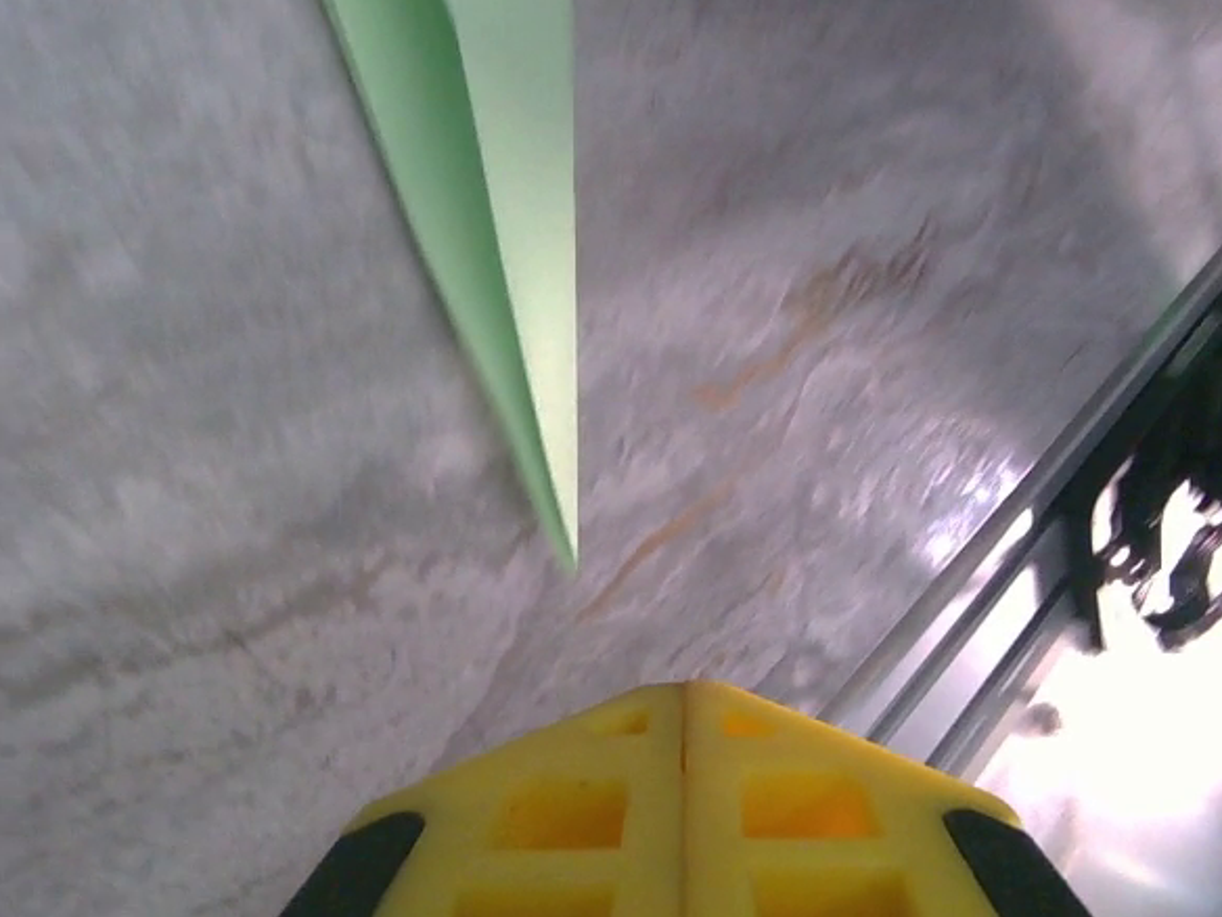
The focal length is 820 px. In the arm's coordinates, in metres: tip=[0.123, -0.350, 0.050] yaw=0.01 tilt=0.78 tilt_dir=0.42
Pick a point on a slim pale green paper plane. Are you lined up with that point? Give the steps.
Slim pale green paper plane: at (450, 9)
Going straight down, the gripper lands at: (502, 623)
Gap right in the image ≈ -0.005 m
Gap up in the image ≈ 0.085 m
Image right, in the arm's axes = (cos(yaw), sin(yaw)) = (cos(0.01), sin(0.01)) = (1.000, 0.010)
Image up, in the arm's axes = (-sin(yaw), cos(yaw)) = (-0.010, 1.000)
Move = gap right × image right + gap up × image up = -0.005 × (1.000, 0.010) + 0.085 × (-0.010, 1.000) = (-0.006, 0.085) m
New position = tip + move = (0.123, -0.350) + (-0.006, 0.085) = (0.117, -0.265) m
Distance to move = √((-0.006)² + 0.085²) = 0.085 m
Lined up (within 0.02 m)? 0.085 ≥ 0.02, so no
